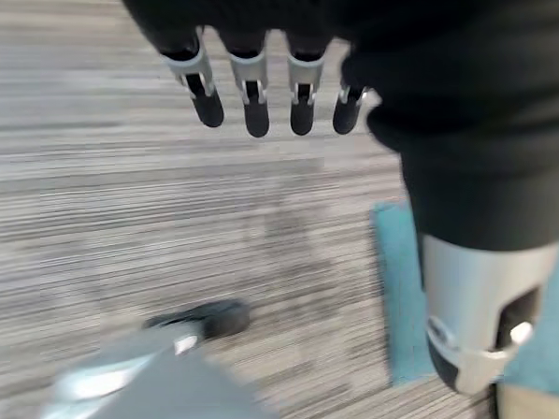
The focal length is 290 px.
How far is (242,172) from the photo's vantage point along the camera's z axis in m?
0.621

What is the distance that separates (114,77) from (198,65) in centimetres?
55.9

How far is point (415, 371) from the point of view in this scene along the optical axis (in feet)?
2.045

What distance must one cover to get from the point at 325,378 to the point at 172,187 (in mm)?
503

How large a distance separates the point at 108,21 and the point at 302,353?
758mm

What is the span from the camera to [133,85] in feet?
1.909

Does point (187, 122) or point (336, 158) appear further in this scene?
point (336, 158)

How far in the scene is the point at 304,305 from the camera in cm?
61.3

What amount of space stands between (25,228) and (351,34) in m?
0.623

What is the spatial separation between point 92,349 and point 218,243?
273 millimetres

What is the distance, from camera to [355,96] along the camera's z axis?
15.5cm

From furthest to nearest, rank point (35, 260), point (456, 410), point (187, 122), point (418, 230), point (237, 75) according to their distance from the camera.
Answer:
1. point (456, 410)
2. point (187, 122)
3. point (35, 260)
4. point (237, 75)
5. point (418, 230)

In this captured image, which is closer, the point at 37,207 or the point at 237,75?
the point at 237,75

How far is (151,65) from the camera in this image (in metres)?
0.597

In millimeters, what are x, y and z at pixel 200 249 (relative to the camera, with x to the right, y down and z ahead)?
(-154, 78, 569)

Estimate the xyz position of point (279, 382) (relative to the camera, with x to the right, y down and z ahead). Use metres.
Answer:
(-0.001, 0.347, 0.565)

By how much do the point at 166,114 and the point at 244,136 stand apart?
15.5 cm

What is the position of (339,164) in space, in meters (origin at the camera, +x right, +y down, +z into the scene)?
(0.145, -0.108, 0.705)

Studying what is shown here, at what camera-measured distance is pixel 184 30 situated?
86 mm

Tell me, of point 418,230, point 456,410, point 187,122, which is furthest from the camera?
point 456,410

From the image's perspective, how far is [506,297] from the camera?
6.9 centimetres

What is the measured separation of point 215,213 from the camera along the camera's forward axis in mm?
589
